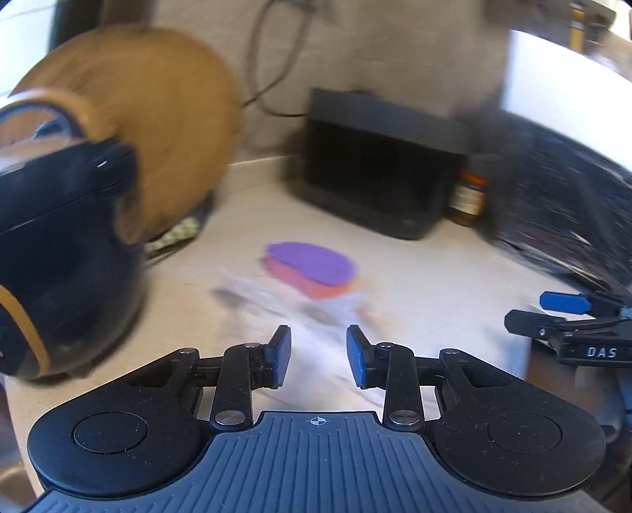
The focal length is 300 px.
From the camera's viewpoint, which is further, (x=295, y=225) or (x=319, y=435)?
(x=295, y=225)

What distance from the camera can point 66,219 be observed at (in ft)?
0.408

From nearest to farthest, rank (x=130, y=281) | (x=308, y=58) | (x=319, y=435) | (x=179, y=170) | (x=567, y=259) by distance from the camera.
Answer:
(x=319, y=435) → (x=130, y=281) → (x=179, y=170) → (x=567, y=259) → (x=308, y=58)

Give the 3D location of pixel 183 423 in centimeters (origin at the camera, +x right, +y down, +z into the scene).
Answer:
(-3.0, 3.7, 5.4)

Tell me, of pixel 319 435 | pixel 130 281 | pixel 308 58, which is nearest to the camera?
pixel 319 435

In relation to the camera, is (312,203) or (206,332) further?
(312,203)

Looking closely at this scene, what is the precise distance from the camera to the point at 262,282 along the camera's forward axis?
0.338m

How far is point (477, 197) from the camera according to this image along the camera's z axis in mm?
562

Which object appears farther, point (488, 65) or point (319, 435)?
point (488, 65)

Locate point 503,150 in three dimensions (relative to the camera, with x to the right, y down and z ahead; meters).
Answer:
(0.389, -0.234, 0.497)

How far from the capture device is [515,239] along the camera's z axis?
0.484m

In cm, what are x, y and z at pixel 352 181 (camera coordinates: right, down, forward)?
(5.8, -13.3, 47.5)

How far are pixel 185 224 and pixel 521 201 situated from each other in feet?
1.878

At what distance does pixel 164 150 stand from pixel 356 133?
0.290 m

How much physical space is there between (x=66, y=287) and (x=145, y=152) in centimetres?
24.5

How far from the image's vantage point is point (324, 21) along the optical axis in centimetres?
53.4

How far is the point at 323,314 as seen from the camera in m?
0.300

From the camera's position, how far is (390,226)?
479 millimetres

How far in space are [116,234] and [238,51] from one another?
459 millimetres

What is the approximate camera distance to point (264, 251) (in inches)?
15.68

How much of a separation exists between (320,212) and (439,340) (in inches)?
13.03

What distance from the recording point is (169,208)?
0.349 m
